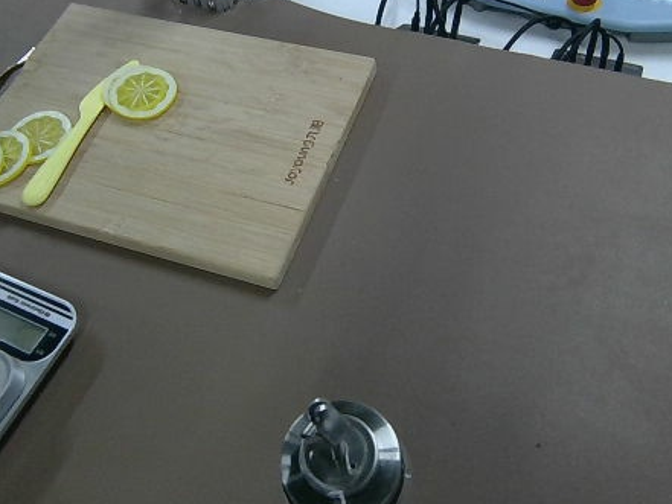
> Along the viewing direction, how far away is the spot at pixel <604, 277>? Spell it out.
Twenty inches.
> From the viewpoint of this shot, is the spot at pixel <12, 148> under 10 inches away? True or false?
False.
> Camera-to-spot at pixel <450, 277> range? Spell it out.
Twenty-one inches.
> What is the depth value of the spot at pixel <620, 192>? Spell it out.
Twenty-one inches.
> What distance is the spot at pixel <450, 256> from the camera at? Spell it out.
Twenty-one inches.
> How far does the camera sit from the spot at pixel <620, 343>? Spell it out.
Nineteen inches.
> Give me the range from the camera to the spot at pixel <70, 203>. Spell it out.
Twenty-three inches.
